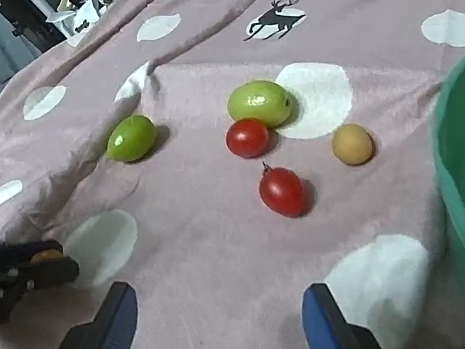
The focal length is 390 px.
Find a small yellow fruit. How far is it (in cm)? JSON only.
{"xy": [351, 143], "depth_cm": 23.1}
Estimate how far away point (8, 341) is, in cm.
22.8
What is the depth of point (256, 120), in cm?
27.4
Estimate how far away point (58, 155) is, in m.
0.38
